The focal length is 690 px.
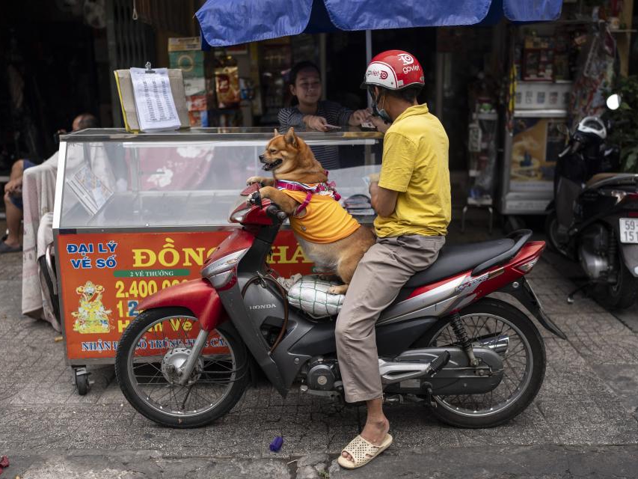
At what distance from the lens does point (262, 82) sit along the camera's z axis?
798 cm

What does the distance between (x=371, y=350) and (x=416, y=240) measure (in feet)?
1.92

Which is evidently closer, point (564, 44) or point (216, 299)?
point (216, 299)

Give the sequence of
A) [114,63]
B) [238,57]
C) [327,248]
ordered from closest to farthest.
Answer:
[327,248] < [114,63] < [238,57]

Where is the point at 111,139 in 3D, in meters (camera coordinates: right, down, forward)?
(-1.24, -0.59, 4.10)

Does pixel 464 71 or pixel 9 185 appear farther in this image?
pixel 464 71

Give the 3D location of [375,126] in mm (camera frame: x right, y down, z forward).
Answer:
(384, -771, 4731)

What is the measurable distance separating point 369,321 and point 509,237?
0.97 metres

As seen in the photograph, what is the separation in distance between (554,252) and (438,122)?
4040mm

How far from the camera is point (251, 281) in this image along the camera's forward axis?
359 centimetres

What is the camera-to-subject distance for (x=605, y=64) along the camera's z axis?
22.0 ft

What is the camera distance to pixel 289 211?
3.42m

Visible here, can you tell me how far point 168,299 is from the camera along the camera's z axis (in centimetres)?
359

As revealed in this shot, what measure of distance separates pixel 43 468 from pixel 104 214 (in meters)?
1.49

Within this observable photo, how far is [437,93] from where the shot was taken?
846 cm

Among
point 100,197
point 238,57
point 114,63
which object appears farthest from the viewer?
point 238,57

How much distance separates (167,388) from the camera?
4.14m

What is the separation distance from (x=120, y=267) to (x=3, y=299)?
2467 mm

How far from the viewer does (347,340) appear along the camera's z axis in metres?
3.36

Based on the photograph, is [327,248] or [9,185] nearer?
[327,248]

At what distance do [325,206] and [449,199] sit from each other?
2.07ft

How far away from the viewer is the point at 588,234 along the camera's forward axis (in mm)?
5636

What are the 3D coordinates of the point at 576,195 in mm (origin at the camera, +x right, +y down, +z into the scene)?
(2256, -384, 6058)
